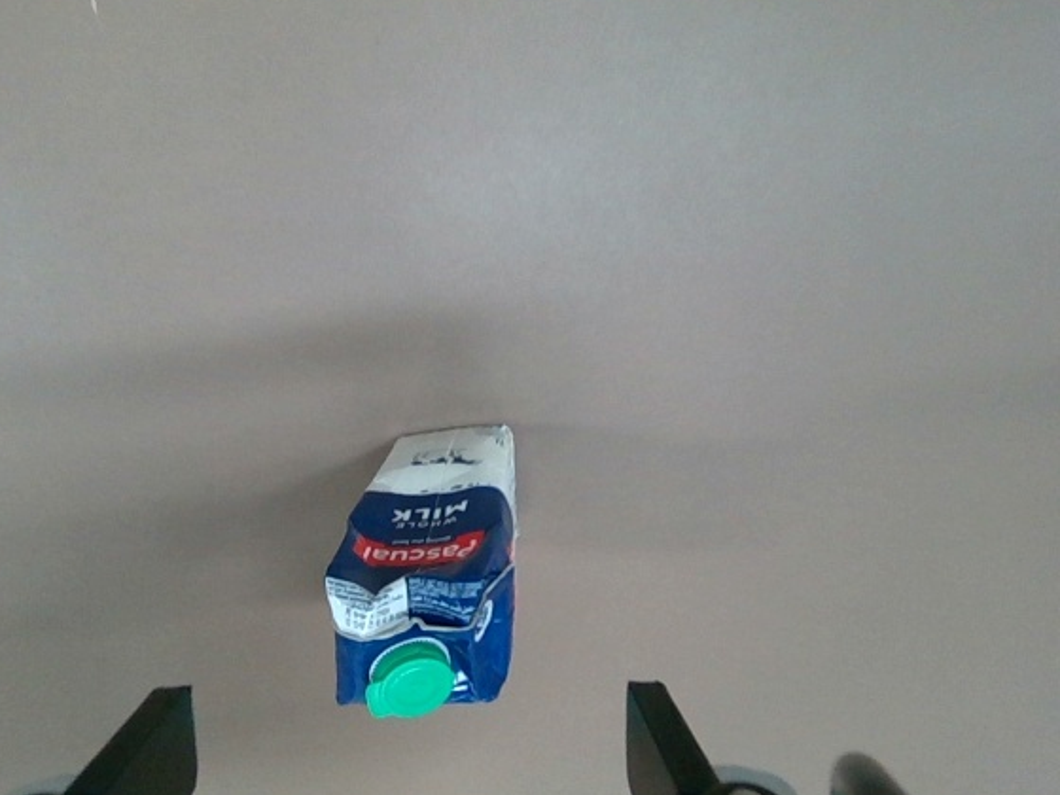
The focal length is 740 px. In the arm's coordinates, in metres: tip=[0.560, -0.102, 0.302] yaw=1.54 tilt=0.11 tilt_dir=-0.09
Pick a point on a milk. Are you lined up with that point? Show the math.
Milk: at (426, 578)
Spot straight below the gripper: (439, 413)
Gap right in the image ≈ -0.001 m
Gap up in the image ≈ -0.022 m
Image right, in the arm's axes = (cos(yaw), sin(yaw)) = (cos(1.54), sin(1.54)) = (0.031, 1.000)
Image up, in the arm's axes = (-sin(yaw), cos(yaw)) = (-1.000, 0.031)
Move = gap right × image right + gap up × image up = -0.001 × (0.031, 1.000) + (-0.022) × (-1.000, 0.031) = (0.022, -0.002) m
Target = tip + move = (0.560, -0.102) + (0.022, -0.002) = (0.582, -0.104) m
Distance to move = √(0.022² + (-0.002)²) = 0.022 m
Lined up (within 0.02 m)? 0.022 ≥ 0.02, so no
